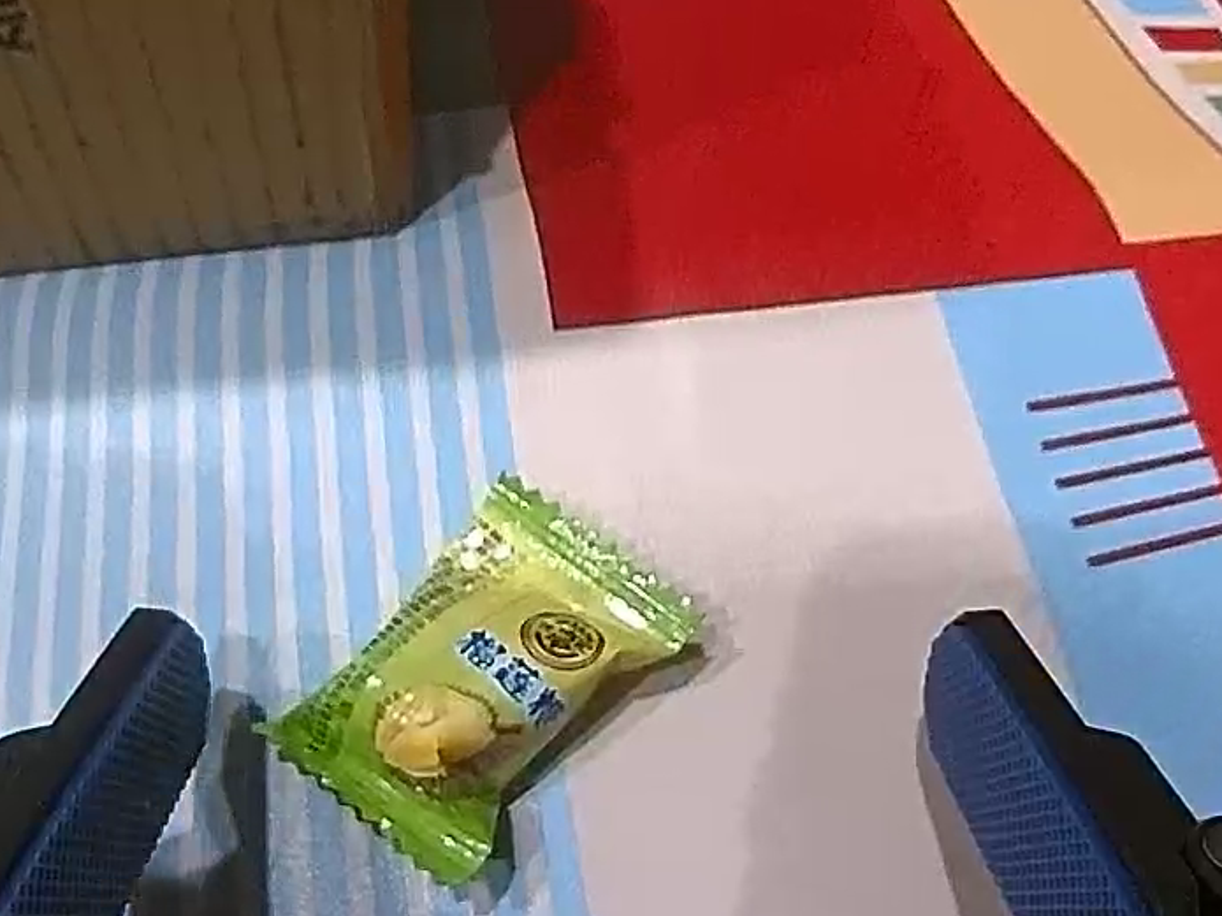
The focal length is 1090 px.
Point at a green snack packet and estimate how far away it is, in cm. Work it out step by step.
Location: (526, 610)
Edges: (405, 602), (554, 741)
Size in pixels = sqrt((554 - 405)**2 + (741 - 602)**2) = 204 px
Physical size ~ 2.4 cm
Depth = focal length * physical size / size in pixels = 1090 * 2.4 / 204 = 12.8 cm
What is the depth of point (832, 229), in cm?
17.6
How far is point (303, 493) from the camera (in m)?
0.144
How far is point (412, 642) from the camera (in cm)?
12.2
